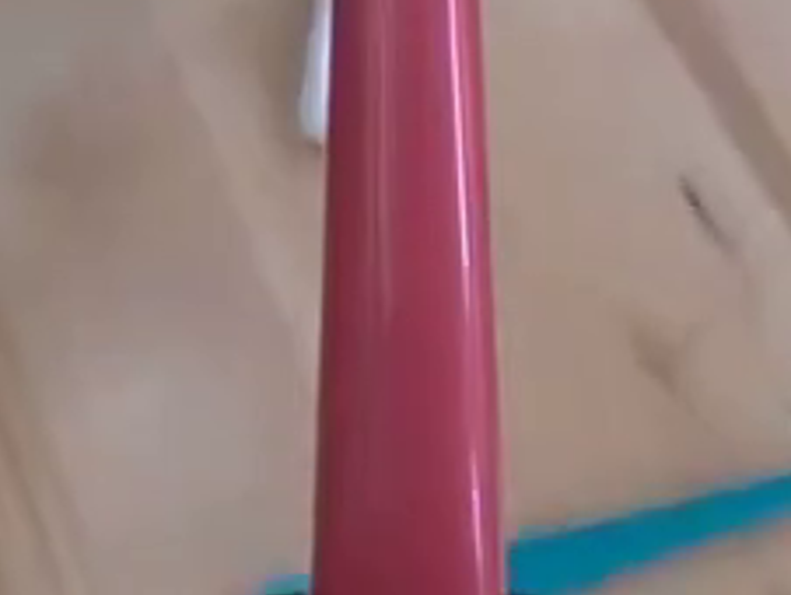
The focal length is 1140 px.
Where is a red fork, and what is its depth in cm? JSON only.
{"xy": [407, 568], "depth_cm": 9.6}
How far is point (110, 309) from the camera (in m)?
0.205
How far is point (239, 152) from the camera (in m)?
0.213
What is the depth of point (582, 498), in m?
0.182
